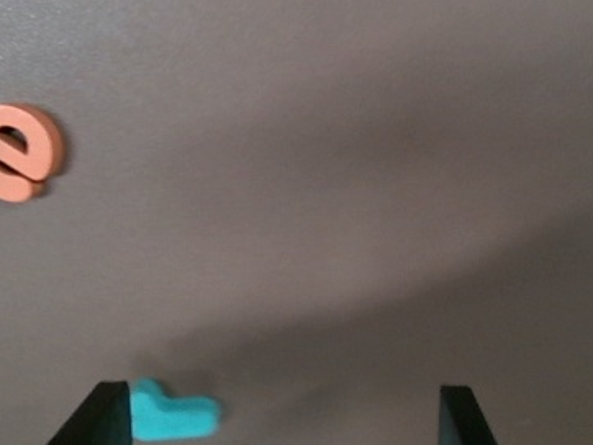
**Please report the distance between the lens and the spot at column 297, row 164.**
18.6 centimeters from the camera.

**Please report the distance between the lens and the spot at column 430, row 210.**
19.0 centimeters from the camera.

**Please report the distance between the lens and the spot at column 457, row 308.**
19.8 centimeters from the camera.

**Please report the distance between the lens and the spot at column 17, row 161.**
17.7 centimeters from the camera.

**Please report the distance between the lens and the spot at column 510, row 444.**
21.0 centimeters from the camera.

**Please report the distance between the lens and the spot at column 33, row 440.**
20.7 centimeters from the camera.

